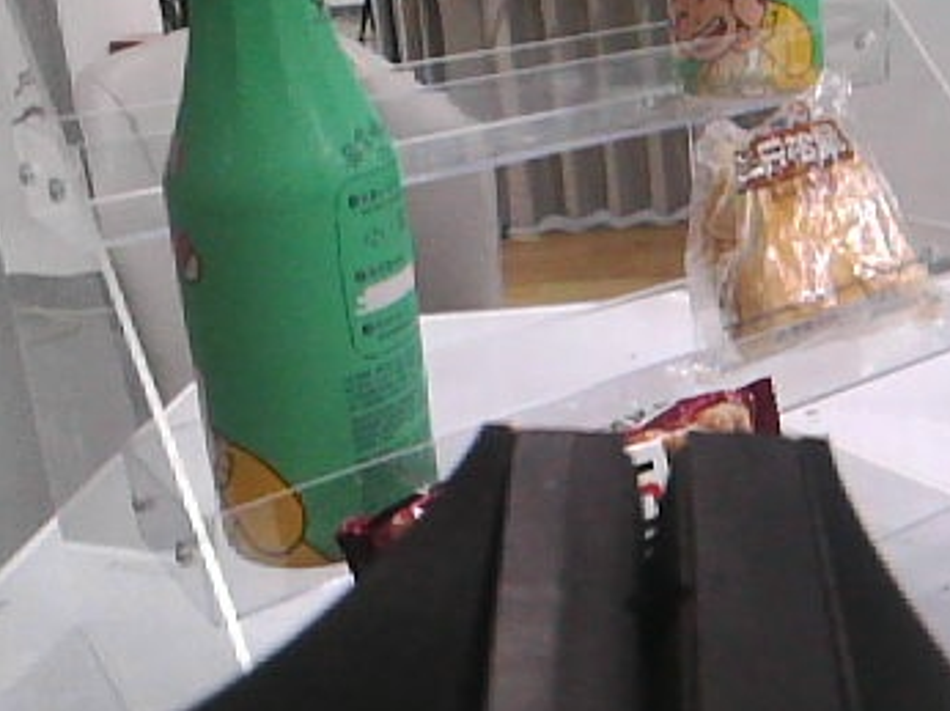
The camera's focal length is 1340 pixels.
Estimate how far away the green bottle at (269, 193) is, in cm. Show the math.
True span: about 6.4 cm
Endpoints: (167, 211), (400, 172)
Span in pixels = sqrt((400 - 167)^2 + (211 - 172)^2) = 236 px
Distance from the camera = focal length * true span / span in pixels = 1340 * 6.4 / 236 = 36.3 cm
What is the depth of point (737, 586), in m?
0.091
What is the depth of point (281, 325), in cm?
37.3
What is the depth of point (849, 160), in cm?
52.0
